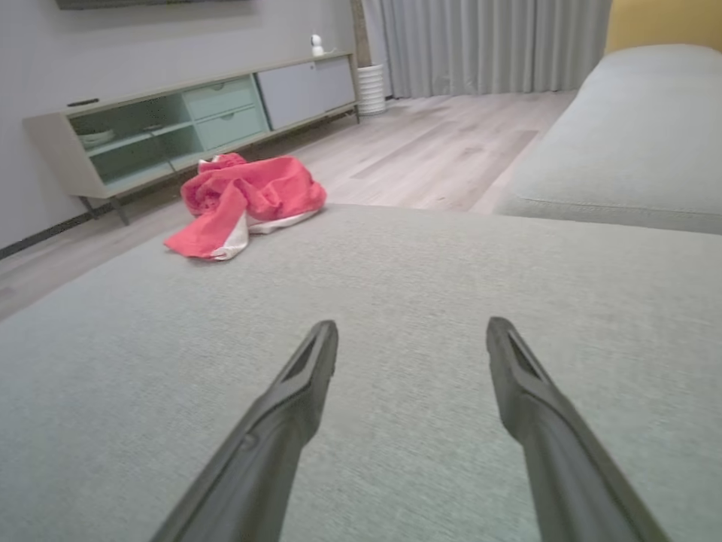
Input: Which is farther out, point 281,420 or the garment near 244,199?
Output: garment near 244,199
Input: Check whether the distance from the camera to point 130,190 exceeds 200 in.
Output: No.
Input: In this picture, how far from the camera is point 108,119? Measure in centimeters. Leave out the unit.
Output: 189.0
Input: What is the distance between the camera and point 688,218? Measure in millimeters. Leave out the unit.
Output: 418
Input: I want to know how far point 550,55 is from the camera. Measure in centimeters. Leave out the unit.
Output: 303.7
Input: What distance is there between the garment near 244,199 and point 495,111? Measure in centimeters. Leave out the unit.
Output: 277.9
